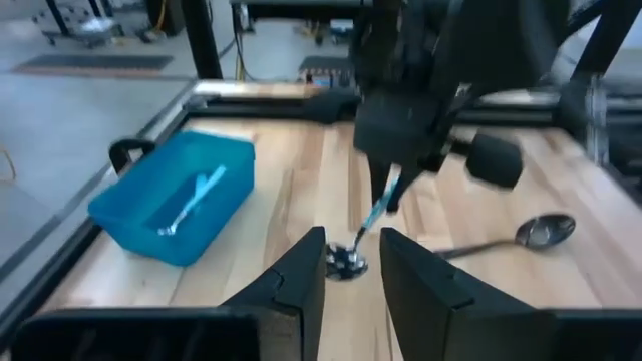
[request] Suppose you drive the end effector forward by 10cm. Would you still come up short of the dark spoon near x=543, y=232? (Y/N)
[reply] Y
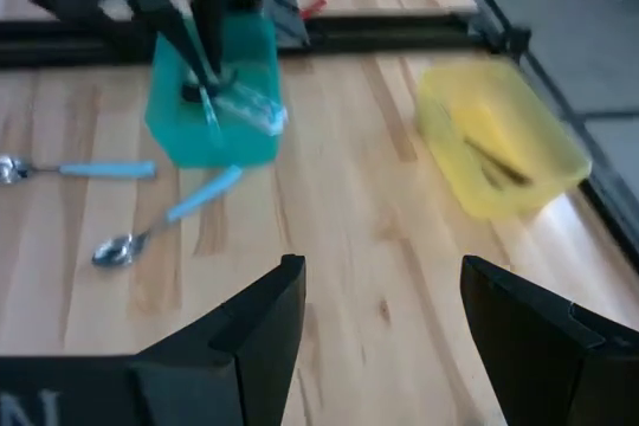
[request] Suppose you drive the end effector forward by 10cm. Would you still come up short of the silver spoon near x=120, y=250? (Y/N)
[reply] Y
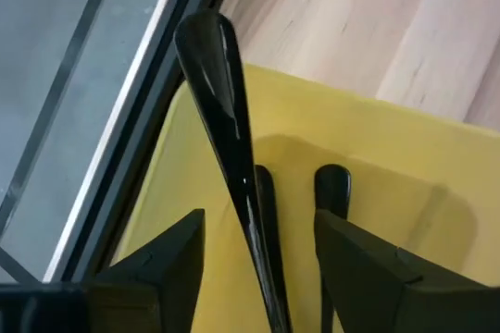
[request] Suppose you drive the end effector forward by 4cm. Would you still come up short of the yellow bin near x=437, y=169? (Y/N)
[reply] N
